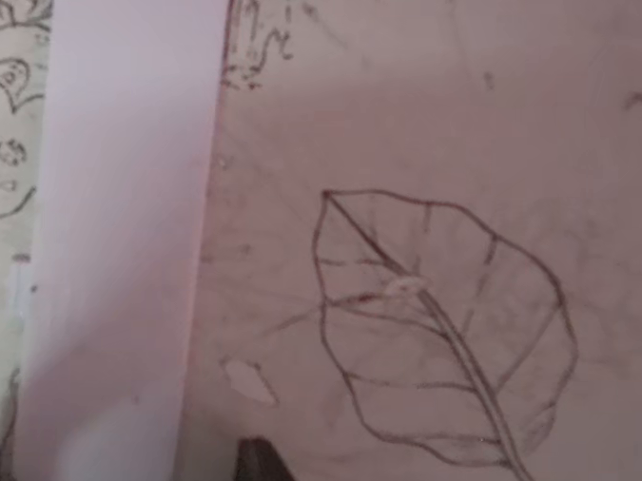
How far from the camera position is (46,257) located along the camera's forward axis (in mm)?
90

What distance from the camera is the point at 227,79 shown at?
0.090 metres

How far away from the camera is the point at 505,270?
0.107m

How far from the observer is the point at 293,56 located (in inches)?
3.61

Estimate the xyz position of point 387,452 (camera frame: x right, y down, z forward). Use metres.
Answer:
(0.008, 0.028, 0.110)

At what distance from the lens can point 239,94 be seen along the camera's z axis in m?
0.091

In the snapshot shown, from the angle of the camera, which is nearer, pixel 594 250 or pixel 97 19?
pixel 97 19

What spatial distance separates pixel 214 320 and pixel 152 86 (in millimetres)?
34

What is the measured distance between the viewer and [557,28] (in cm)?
10.0

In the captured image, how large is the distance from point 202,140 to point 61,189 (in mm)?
22

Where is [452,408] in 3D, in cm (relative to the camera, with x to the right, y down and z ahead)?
(1.7, 2.2, 11.1)

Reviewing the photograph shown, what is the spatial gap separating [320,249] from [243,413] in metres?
0.026

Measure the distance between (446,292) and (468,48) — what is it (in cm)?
3.3

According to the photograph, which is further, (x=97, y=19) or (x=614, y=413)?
(x=614, y=413)

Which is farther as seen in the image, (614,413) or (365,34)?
(614,413)

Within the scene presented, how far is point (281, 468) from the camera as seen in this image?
9.7 cm

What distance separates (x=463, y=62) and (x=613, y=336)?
0.142 ft

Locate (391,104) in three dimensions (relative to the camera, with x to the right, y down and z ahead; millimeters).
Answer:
(9, -18, 97)

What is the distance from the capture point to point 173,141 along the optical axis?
91mm

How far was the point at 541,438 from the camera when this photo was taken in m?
0.115

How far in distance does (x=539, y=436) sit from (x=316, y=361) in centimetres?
3.4
